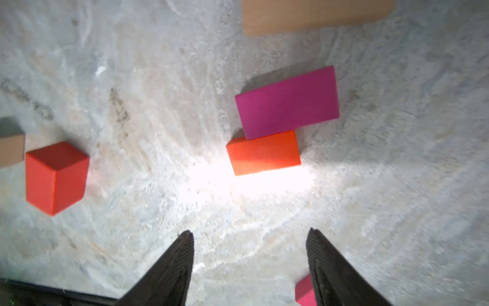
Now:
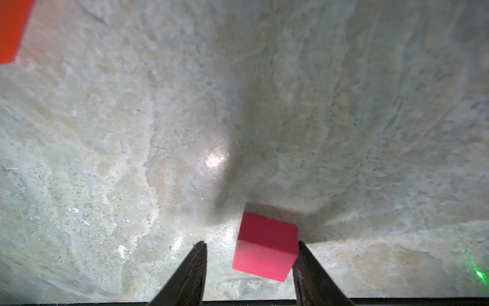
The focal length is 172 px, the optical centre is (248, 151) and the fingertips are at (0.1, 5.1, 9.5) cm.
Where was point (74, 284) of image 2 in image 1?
[114, 278]
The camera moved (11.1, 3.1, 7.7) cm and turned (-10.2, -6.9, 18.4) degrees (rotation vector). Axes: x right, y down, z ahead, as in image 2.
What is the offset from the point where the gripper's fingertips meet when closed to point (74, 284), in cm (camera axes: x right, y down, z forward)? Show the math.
Same point in image 1: (114, 278)
Lens distortion: small
With the camera's turn undone = (114, 278) rotated by (10.2, 6.9, -18.4) degrees = (190, 256)
Disparity in x = 190 - 74 = 116 px
Pixels from centre = 190 - 248 = -58 px
Depth = (focal length × move right - pixels from centre × move ahead) / disparity = (172 × 11.1 - (-58) × 7.7) / 116 = (1909.2 - (-446.6)) / 116 = 2355.8 / 116 = 20.3 cm
Right of the camera ≈ -20.6 cm
Down from the camera ≈ 14.6 cm
From the fingertips = (right, down, depth) - fingertips = (-20.6, 14.6, 20.3) - (0.1, 5.1, 9.5) = (-20.7, 9.5, 10.8) cm
If I closed now, would that point be between the fingertips? no
